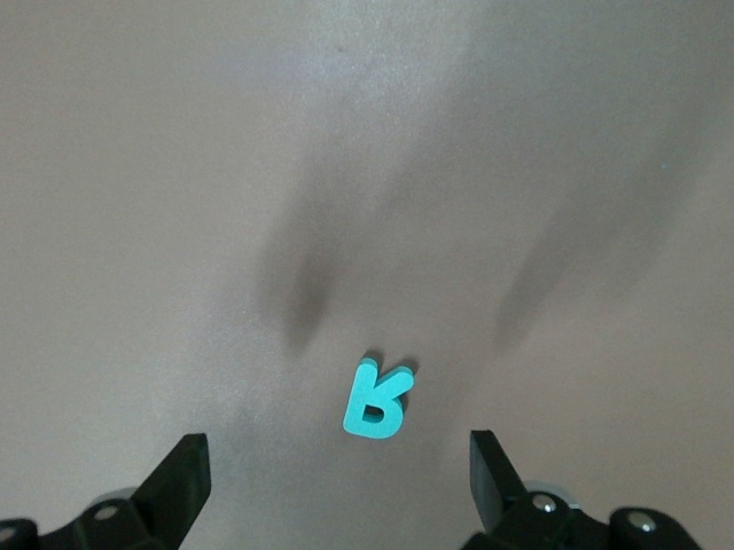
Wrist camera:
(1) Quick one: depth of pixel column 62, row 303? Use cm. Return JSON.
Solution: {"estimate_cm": 19.9}
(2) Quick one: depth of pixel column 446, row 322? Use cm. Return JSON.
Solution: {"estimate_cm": 19.7}
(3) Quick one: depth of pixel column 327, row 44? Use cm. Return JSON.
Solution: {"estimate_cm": 17.6}
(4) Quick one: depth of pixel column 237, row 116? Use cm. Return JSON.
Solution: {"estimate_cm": 18.2}
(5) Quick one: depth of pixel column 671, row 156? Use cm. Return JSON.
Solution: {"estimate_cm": 18.2}
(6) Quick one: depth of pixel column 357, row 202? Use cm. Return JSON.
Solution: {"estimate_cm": 18.8}
